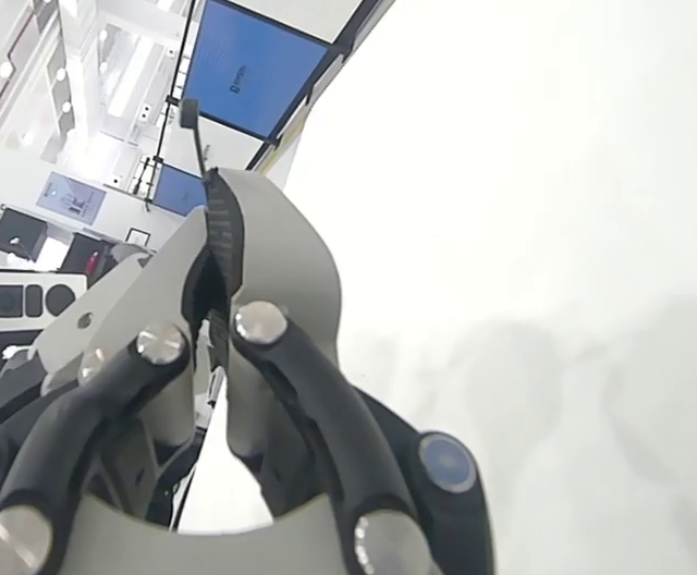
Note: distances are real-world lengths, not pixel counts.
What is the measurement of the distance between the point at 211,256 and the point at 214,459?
1.498ft

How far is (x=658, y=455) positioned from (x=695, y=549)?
0.02m

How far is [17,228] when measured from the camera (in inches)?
154.65

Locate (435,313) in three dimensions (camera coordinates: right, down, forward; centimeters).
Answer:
(4.0, 0.9, 26.5)

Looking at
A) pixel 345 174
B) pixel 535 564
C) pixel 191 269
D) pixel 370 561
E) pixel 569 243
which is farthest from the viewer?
pixel 345 174

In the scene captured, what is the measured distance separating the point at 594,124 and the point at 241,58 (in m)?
3.34

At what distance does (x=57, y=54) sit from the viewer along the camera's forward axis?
5031 mm

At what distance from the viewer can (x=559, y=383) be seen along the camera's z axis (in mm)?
191

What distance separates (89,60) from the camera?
515.9 centimetres

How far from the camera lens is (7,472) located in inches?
2.57

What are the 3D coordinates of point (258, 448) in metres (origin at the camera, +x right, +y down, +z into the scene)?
(-0.017, 0.029, 0.095)

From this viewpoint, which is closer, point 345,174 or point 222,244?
point 222,244

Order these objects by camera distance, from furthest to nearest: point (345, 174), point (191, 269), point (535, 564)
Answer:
point (345, 174)
point (535, 564)
point (191, 269)

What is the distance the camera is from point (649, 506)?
0.516 feet

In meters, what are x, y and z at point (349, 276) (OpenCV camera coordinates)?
(-0.001, -0.012, 0.372)

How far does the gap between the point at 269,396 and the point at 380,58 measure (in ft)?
1.51

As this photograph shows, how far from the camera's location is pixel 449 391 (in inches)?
9.38

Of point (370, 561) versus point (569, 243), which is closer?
point (370, 561)

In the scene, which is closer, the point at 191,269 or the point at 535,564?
the point at 191,269

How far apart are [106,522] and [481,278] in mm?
204

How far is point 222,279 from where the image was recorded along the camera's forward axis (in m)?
0.11

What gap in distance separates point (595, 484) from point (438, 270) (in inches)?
4.90

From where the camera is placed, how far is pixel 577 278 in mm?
198
